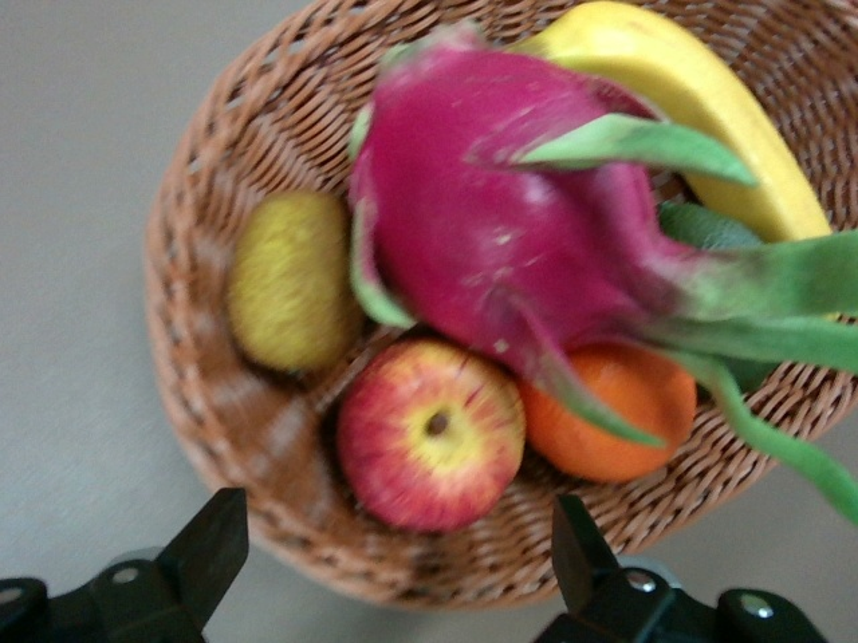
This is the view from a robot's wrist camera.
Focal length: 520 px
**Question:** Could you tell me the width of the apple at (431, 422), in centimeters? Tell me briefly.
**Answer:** 6.6 cm or so.

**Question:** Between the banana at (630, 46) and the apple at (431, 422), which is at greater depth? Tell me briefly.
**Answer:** The banana, I'd say.

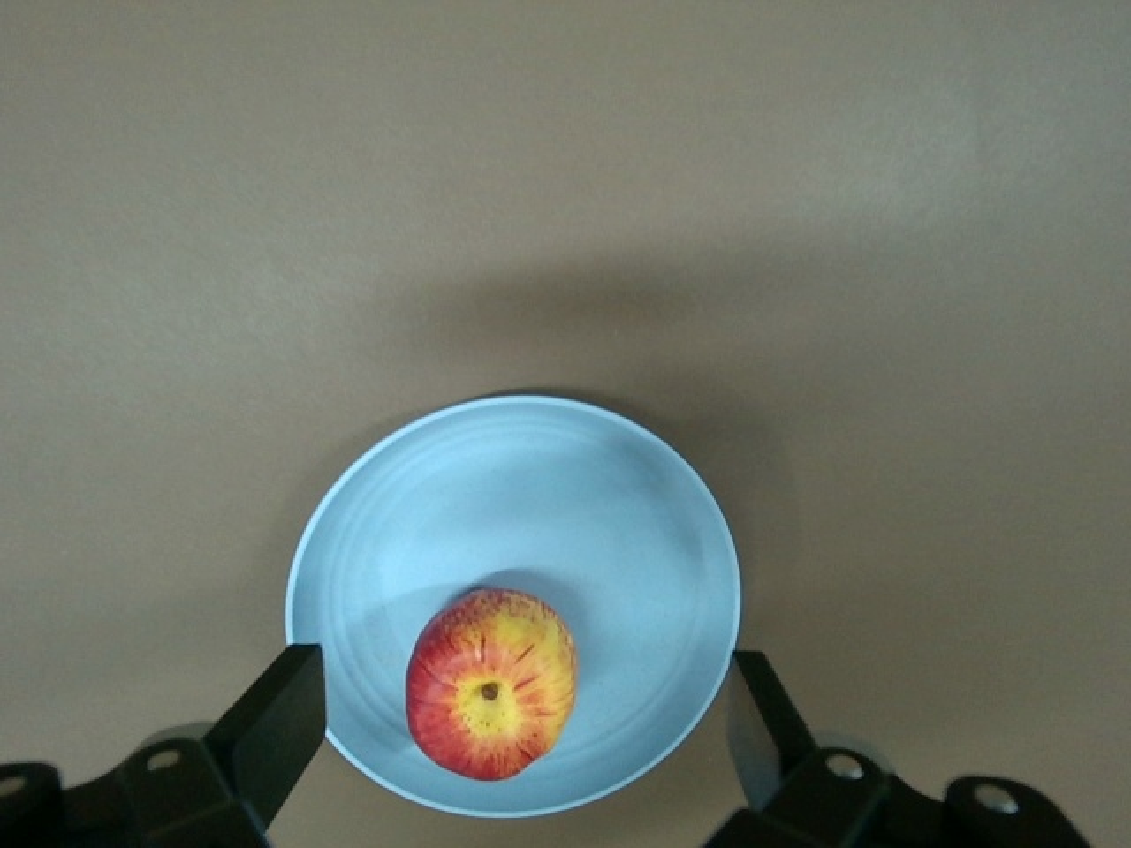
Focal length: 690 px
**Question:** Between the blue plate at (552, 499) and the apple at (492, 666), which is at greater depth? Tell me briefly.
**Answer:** The blue plate, I'd say.

